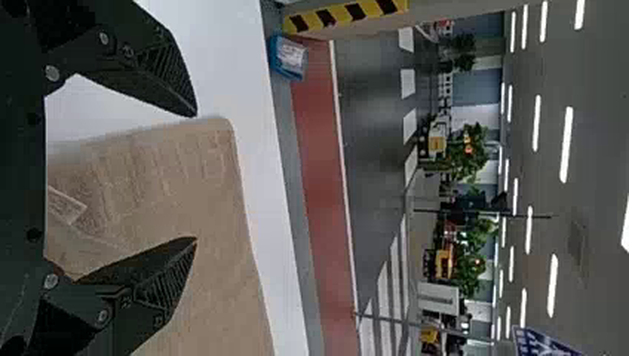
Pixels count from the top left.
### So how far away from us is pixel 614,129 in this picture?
12.0 ft

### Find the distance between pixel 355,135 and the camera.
11.8 ft

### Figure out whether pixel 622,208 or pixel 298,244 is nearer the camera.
pixel 298,244

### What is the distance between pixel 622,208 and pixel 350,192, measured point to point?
9.8 ft

